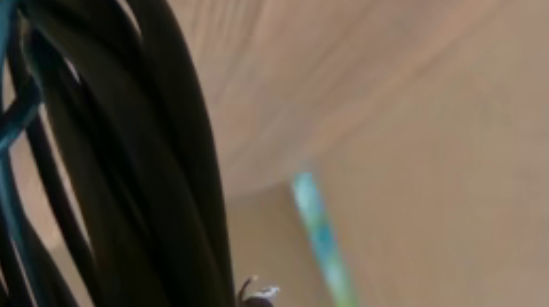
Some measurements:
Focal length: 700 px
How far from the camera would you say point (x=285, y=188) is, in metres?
1.148 metres
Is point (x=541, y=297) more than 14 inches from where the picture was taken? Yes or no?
Yes
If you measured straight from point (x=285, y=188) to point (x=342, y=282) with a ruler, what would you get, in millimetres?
172 millimetres
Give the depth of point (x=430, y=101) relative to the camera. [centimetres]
76.2 centimetres
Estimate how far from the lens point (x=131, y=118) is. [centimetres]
7.3 centimetres
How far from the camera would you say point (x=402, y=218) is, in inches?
34.8 inches
